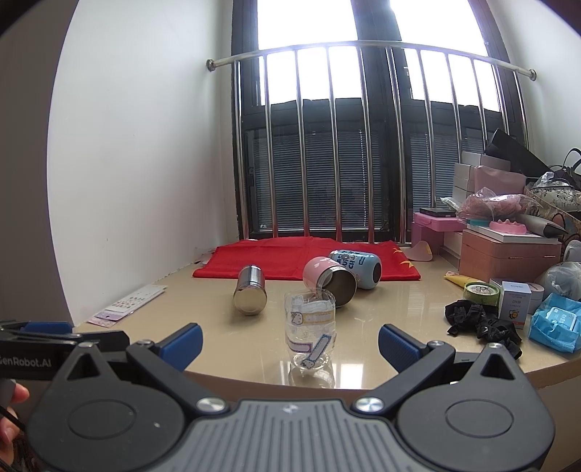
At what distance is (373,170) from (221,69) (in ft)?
2.92

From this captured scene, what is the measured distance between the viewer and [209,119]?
1.04 metres

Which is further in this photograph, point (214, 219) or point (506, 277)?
point (214, 219)

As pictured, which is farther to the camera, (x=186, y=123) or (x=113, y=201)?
(x=186, y=123)

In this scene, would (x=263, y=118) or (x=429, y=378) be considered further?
(x=263, y=118)

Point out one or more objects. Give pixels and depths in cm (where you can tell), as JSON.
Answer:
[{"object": "red cloth", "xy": [290, 260], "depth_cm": 83.6}, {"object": "pale blue printed cup", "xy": [358, 268]}, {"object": "plain stainless-steel cylindrical cup", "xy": [250, 294], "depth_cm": 50.6}]

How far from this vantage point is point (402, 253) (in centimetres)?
83.4

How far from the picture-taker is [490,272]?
19.38 inches

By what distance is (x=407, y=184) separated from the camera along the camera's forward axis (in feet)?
3.37

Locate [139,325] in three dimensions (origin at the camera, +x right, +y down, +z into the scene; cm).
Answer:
(-31.7, 13.0, 48.3)

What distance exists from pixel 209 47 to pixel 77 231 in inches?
42.05

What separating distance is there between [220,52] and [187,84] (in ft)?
1.43

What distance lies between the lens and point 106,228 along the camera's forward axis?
56.4cm

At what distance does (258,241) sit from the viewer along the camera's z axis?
102.9cm

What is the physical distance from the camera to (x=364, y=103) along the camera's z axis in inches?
36.83

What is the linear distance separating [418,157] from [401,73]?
39.4 cm

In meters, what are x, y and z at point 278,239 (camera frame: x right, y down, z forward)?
(-0.056, -0.087, 1.048)

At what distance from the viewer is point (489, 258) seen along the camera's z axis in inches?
19.50
